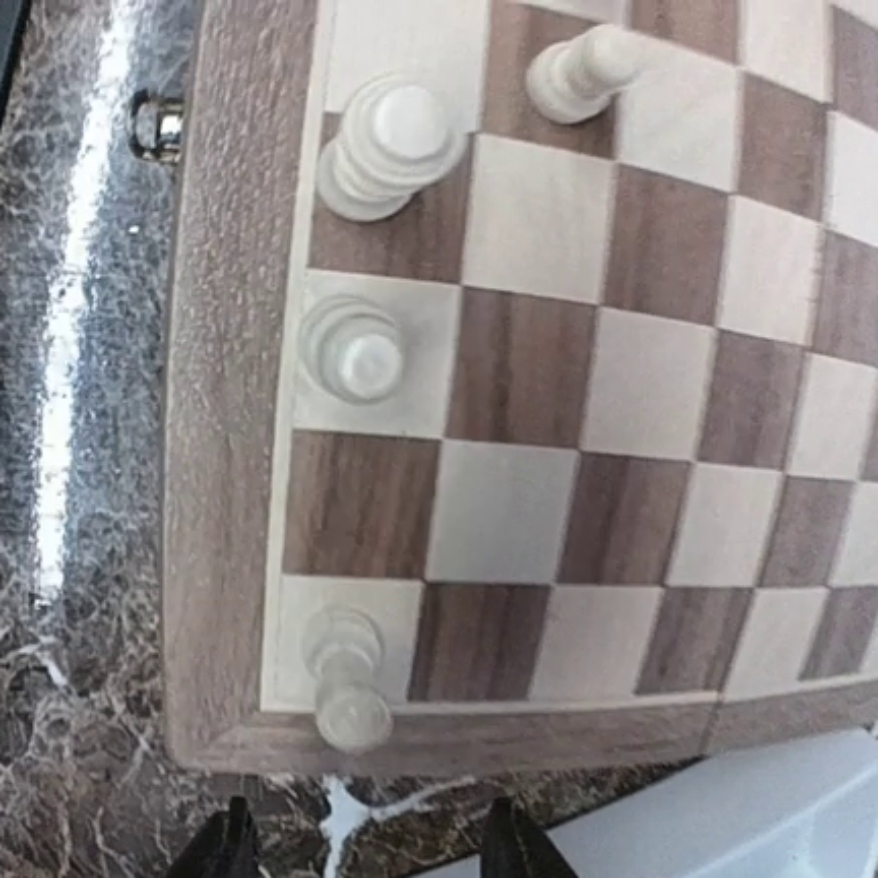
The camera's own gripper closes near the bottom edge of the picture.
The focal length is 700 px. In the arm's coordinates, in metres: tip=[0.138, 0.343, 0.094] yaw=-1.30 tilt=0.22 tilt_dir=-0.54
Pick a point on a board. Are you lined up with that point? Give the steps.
Board: at (685, 496)
Going straight down, the gripper lands at: (346, 739)
Error right in the image ≈ 0.081 m
Error up in the image ≈ 0.031 m
Image right, in the arm's axes = (cos(yaw), sin(yaw)) = (cos(-1.30), sin(-1.30)) = (0.267, -0.964)
Image up, in the arm's axes = (-sin(yaw), cos(yaw)) = (0.964, 0.267)
Move = error right × image right + error up × image up = 0.081 × (0.267, -0.964) + 0.031 × (0.964, 0.267) = (0.052, -0.070) m
New position = tip + move = (0.138, 0.343) + (0.052, -0.070) = (0.190, 0.273) m
Length of the move = √(0.052² + (-0.070)²) = 0.087 m
Lined up (within 0.02 m)? 0.087 ≥ 0.02, so no
